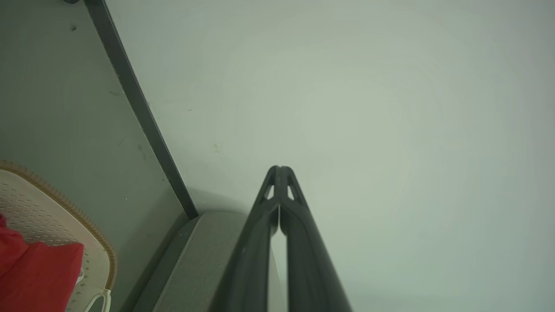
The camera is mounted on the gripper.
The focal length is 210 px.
Operator: Say the depth of pixel (193, 165).
Robot: Its depth is about 26.5in.
Operator: Compute the depth of pixel (96, 54) in camera coordinates.
Robot: Roughly 19.6in from the viewpoint.
Operator: Work out how far pixel (193, 165) is from pixel (102, 99).
Robot: I'd say 11.3in.
Operator: What's the distance to pixel (496, 132) from the camera position?
Robot: It's roughly 17.3in from the lens.
Operator: Camera-to-pixel (460, 38) range?
Robot: I'd say 14.2in.
Operator: Work out which of pixel (328, 19) and pixel (102, 99) is closer to the camera.
Robot: The closer one is pixel (328, 19).
Operator: Give me the direct distance from pixel (328, 19) to pixel (460, 38).
Robot: 9.5in or so.
